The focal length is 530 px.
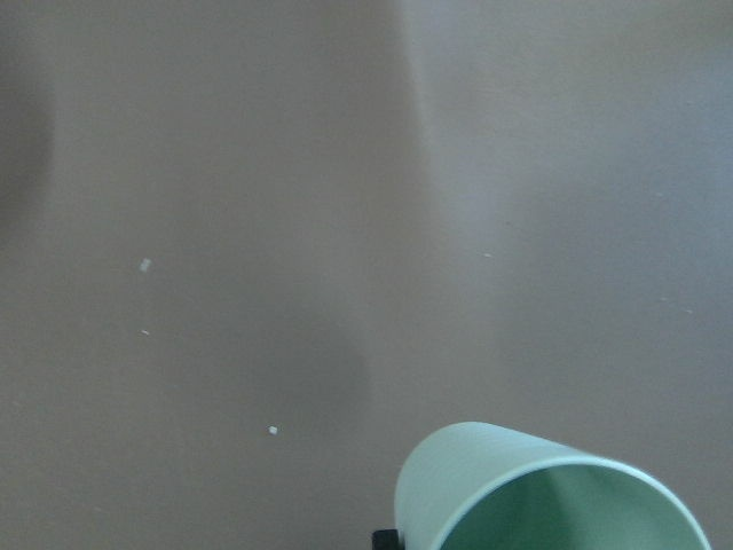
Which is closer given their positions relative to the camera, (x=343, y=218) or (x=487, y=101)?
(x=343, y=218)

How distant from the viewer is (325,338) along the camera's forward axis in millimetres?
284

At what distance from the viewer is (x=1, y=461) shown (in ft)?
0.835

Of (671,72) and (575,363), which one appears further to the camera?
(671,72)

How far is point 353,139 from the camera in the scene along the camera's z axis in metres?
0.305

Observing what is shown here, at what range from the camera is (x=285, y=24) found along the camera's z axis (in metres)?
0.312

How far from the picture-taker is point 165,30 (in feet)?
0.989

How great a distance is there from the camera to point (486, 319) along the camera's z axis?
0.297 m

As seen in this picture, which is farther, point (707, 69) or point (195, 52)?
point (707, 69)

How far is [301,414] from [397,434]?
52mm

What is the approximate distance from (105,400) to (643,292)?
0.300 meters

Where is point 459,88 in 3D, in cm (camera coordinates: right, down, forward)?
(5.6, -11.3, 31.9)

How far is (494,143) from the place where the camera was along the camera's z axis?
316mm

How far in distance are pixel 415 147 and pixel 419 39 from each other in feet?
0.227

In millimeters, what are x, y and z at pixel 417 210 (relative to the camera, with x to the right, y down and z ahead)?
(29, -39, 303)

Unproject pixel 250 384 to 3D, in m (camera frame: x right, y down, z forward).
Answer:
(-0.060, 0.055, 0.276)

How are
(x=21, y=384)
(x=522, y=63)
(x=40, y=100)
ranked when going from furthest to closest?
(x=522, y=63), (x=40, y=100), (x=21, y=384)

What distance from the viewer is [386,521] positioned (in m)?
0.273

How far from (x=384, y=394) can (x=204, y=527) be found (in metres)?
0.110

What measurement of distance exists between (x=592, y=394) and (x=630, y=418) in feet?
0.084

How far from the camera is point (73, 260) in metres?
0.274

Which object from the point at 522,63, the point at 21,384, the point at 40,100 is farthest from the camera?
the point at 522,63

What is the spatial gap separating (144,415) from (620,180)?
0.981ft
